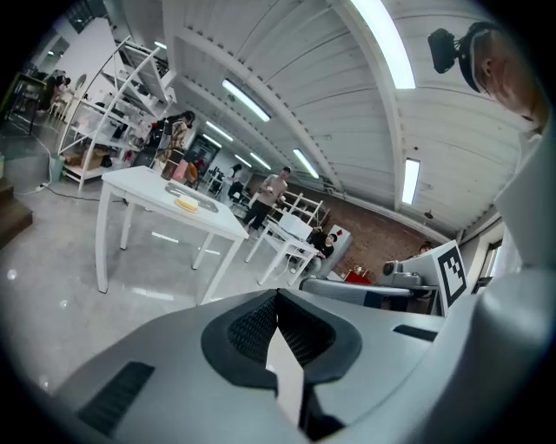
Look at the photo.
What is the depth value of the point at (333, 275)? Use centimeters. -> It's about 346 cm away.
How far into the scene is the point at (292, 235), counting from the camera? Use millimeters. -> Depth: 1964 mm.
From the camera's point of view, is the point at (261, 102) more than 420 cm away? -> No.
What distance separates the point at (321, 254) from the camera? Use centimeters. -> It's about 279 cm away.
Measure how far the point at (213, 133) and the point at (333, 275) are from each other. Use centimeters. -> Approximately 720 cm.
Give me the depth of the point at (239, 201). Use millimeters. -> Estimated at 4476 mm.
